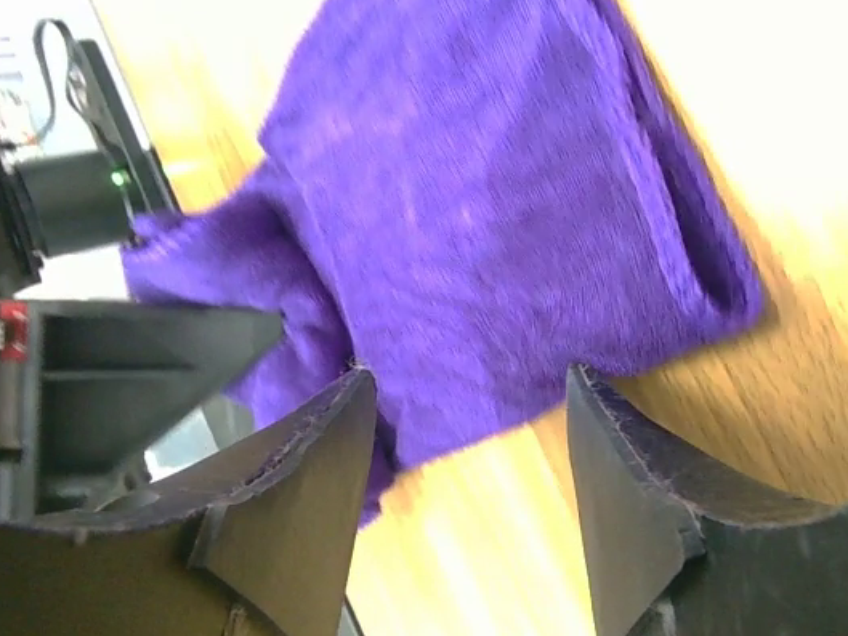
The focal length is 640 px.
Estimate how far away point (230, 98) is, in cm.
27.5
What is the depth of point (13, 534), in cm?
4.1
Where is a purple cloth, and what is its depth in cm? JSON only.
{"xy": [480, 209], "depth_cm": 16.0}
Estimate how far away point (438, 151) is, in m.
0.17
